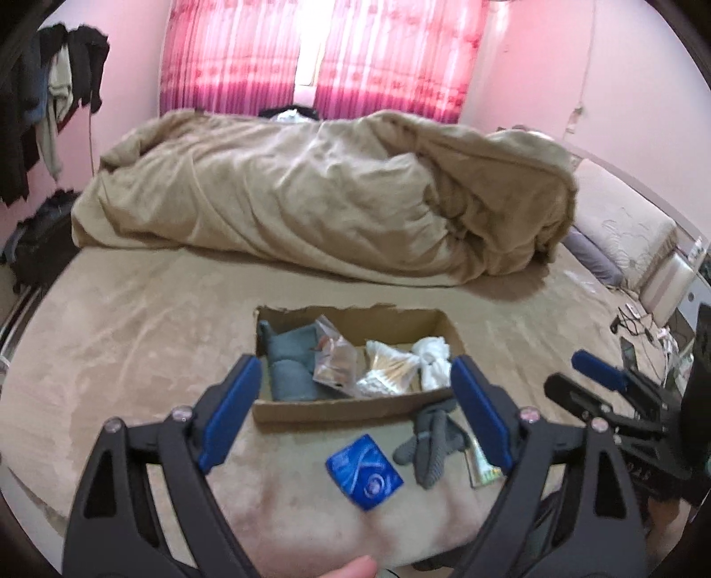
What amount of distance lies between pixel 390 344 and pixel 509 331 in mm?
269

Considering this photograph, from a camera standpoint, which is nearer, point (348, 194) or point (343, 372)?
point (343, 372)

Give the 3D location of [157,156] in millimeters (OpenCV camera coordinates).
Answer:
(-414, -276, 417)

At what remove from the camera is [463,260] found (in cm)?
56.5

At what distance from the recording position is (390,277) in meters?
0.511

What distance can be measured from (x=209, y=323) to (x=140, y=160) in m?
0.428

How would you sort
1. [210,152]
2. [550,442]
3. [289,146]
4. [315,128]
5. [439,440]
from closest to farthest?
[550,442], [439,440], [210,152], [289,146], [315,128]

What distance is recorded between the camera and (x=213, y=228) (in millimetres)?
432

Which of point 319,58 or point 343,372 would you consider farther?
point 319,58

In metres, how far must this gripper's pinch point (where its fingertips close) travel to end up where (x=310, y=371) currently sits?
0.170

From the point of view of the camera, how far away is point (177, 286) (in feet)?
1.292

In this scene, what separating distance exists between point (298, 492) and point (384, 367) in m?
0.177

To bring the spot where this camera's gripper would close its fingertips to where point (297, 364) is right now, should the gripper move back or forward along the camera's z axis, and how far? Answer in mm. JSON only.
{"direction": "forward", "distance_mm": 154}

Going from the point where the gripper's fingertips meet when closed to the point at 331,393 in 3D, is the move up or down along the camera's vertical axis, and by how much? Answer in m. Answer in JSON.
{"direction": "down", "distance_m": 0.077}

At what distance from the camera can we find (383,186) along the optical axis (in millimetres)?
451

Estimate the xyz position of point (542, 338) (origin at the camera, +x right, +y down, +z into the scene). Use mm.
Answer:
(402, 107, 474)

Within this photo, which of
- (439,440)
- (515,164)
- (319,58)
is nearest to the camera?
(439,440)

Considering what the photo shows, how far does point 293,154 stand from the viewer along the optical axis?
21.00 inches

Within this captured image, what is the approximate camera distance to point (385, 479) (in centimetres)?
23.1

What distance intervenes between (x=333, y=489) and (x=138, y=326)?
1.134ft

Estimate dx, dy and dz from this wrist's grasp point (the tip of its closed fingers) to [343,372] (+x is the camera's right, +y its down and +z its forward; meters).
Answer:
(-0.010, 0.053, 0.144)

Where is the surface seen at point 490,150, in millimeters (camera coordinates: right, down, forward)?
(234, -234, 381)

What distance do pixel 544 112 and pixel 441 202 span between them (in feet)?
6.864

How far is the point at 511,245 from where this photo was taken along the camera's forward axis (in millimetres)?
523

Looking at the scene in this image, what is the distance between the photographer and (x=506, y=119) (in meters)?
1.918

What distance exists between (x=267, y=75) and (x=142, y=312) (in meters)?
2.538
